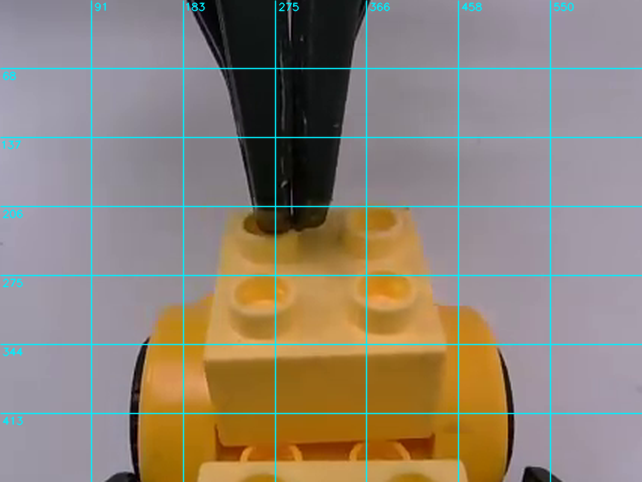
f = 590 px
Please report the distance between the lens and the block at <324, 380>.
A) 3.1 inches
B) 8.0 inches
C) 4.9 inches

A) 3.1 inches

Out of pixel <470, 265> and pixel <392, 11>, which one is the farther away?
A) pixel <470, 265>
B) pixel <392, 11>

B) pixel <392, 11>

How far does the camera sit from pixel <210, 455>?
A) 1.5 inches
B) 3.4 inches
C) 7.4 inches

B) 3.4 inches

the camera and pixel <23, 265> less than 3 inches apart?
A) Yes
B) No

B) No

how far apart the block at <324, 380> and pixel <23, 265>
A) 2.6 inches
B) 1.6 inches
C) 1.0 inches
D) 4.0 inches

D) 4.0 inches

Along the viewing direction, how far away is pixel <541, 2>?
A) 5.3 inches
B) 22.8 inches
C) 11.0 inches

C) 11.0 inches

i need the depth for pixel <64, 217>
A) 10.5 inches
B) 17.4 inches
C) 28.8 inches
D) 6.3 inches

D) 6.3 inches

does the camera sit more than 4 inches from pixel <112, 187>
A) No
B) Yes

B) Yes

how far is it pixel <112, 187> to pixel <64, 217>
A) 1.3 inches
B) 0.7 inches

B) 0.7 inches

